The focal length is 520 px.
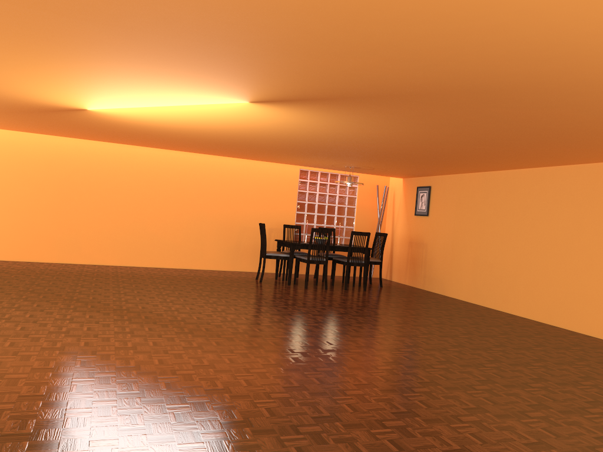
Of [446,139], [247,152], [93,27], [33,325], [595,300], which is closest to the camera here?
[93,27]

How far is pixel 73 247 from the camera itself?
7.36 meters

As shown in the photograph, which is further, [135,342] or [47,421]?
[135,342]

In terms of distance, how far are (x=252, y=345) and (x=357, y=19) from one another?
2.35 m

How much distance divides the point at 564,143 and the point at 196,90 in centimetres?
301

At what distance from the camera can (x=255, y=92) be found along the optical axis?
3438mm

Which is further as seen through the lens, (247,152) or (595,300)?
(247,152)

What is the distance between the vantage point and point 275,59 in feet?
8.80

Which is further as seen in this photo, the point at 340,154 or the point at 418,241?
the point at 418,241

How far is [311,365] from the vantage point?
327cm

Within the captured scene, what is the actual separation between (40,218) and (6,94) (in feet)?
10.9

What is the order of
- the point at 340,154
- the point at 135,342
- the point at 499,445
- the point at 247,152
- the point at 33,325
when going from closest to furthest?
1. the point at 499,445
2. the point at 135,342
3. the point at 33,325
4. the point at 340,154
5. the point at 247,152

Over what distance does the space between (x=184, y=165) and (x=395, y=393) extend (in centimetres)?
577

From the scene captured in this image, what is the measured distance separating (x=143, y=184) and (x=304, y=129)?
148 inches

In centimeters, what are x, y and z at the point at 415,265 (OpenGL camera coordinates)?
(177, -61, -811)

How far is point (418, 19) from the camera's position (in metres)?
2.01

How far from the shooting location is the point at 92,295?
5046 millimetres

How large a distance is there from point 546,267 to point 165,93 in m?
4.38

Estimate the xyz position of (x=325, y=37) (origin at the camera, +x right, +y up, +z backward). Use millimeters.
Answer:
(105, 831, -2308)

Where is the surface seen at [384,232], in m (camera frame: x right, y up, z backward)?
(1.44, -0.11, -9.06)

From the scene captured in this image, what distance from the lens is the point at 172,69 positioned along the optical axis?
9.99ft

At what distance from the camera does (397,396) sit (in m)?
2.81

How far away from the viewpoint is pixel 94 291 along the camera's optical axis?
17.4 ft
